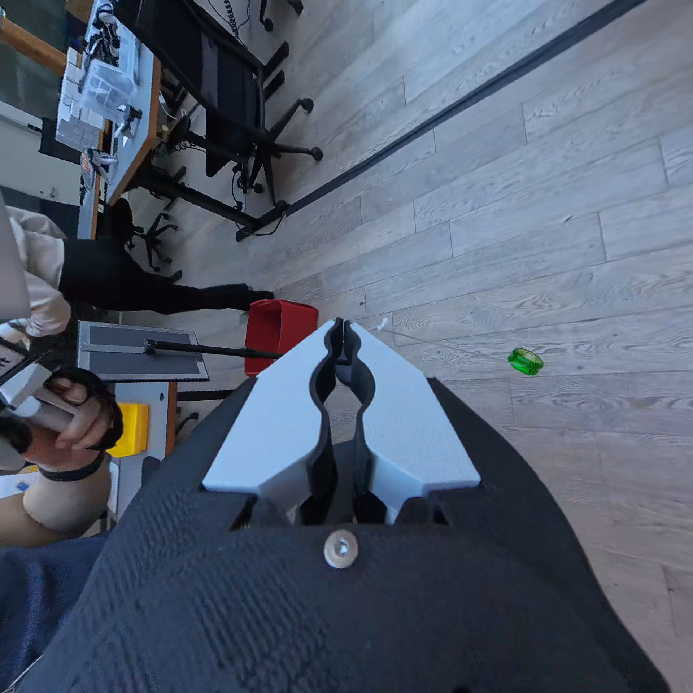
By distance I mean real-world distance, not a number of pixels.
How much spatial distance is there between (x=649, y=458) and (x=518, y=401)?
32.8 cm

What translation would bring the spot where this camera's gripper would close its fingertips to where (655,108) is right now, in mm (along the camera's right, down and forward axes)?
(884, -666, 677)

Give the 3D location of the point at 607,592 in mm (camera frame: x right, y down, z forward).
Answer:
(728, 687, 810)

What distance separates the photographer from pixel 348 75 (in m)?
1.67

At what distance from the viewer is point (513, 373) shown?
1.01 meters

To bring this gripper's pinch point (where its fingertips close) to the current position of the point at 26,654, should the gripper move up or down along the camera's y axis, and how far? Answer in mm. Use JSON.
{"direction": "down", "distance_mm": 306}

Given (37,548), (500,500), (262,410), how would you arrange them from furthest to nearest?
(37,548)
(262,410)
(500,500)

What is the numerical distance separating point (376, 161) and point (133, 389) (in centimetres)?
165.1

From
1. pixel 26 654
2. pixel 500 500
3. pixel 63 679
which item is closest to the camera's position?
pixel 63 679

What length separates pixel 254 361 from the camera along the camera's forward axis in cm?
170.7

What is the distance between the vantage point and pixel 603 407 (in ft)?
2.79

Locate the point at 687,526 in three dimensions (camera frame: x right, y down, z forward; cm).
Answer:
(85.4, 45.0, 72.9)

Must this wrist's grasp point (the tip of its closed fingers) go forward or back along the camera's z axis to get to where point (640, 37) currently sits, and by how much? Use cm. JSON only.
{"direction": "forward", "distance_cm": 71.0}

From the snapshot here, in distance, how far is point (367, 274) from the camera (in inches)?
57.65

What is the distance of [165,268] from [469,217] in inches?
138.85

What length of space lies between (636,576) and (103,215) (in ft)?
12.79

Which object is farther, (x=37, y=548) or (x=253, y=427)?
(x=37, y=548)

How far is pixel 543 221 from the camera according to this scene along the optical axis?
3.237 ft

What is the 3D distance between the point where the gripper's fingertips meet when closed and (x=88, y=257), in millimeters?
1369

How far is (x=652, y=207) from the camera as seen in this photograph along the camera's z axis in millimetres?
817

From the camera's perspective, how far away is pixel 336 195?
5.455 ft

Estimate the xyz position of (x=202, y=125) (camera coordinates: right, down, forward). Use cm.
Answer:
(-151.7, -233.2, 306.7)

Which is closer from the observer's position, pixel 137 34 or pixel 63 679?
pixel 63 679

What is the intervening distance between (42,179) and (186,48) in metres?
4.72

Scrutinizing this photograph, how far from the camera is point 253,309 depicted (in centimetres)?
168.6

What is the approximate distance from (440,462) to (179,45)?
1927 millimetres

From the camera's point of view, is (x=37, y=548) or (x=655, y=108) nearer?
(x=37, y=548)
